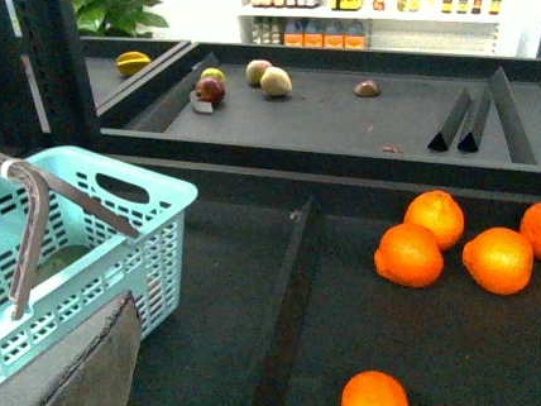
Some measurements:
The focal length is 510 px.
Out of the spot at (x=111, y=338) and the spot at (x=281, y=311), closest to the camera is the spot at (x=111, y=338).
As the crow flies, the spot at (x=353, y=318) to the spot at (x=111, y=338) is 628 millimeters.
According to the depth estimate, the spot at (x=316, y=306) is 709 millimeters from the camera.
